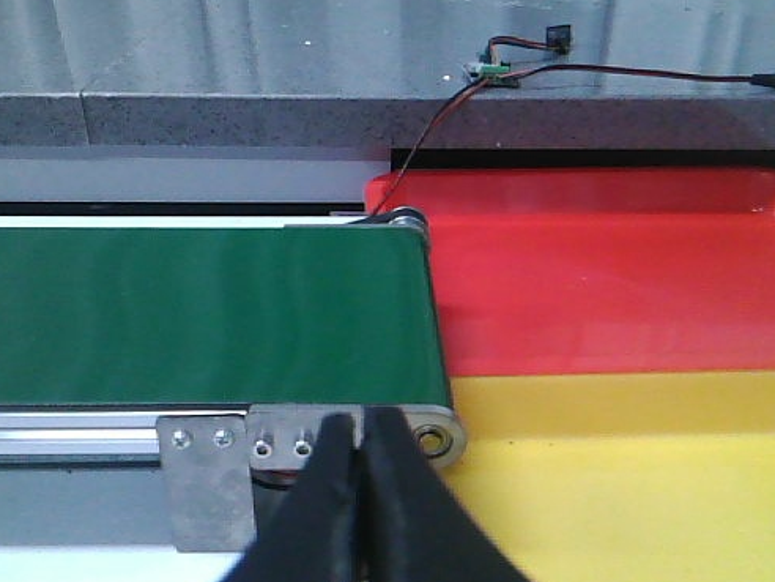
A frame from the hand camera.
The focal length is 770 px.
Q: How far is the yellow tray at (676, 513) displaced sideways from the gripper fingers? Measure in centimetres. Positive means right.
A: 13
Q: For the gripper to line up with the yellow tray at (676, 513), what vertical move in the gripper's own frame is needed? Measure in centimetres. Count down as positive.
A: 14
Q: is the red tray at (615, 270) on the gripper's right side
(yes/no)
A: yes
Q: What distance along the pointing axis separates the jaws from the red tray at (615, 270)? Measure in centimetres.
A: 38
Q: How far ahead along the tool axis is the yellow tray at (676, 513) from the TCP? Measure in centimetres.
A: 17
